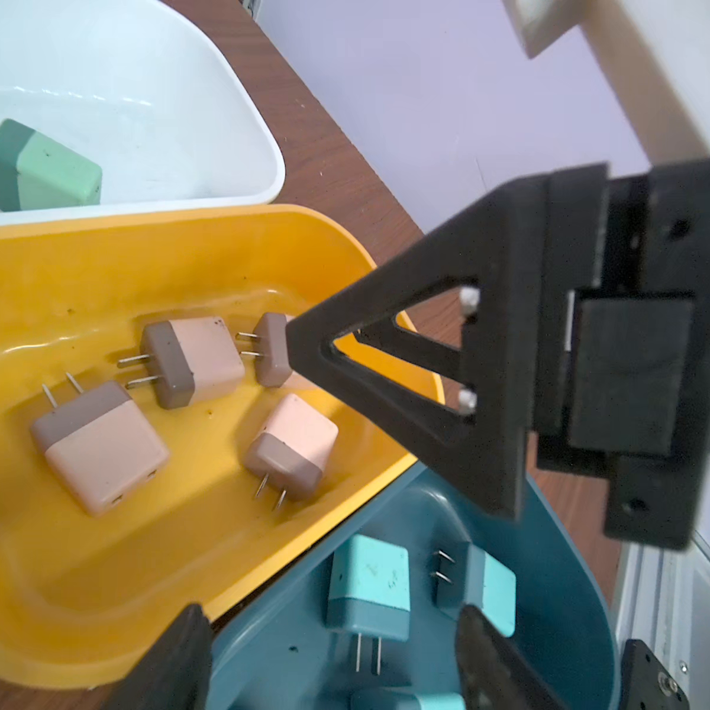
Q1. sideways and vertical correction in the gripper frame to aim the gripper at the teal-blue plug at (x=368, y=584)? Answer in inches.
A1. right by 0.9 in; down by 3.7 in

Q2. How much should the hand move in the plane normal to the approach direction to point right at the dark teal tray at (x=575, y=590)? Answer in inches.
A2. right by 6.1 in; down by 5.1 in

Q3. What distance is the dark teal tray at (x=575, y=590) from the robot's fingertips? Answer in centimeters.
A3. about 23.0 cm

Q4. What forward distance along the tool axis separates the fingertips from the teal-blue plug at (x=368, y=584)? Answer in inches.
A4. about 3.2 in

